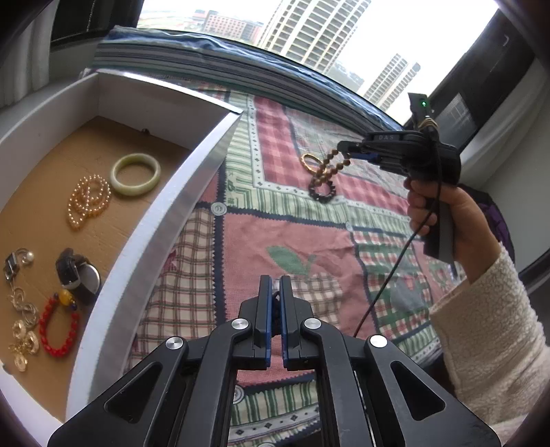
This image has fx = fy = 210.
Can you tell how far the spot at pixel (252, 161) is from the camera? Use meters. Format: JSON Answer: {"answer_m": 0.380}
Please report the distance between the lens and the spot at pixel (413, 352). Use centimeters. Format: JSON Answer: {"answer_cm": 28.5}
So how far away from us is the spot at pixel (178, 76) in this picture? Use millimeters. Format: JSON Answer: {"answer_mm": 436}
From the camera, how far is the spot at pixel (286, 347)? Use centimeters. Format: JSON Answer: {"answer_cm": 7.3}
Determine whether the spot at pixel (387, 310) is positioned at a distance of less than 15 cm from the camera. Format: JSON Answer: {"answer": false}
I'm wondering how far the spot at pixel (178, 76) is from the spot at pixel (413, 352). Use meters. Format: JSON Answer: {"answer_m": 0.856}
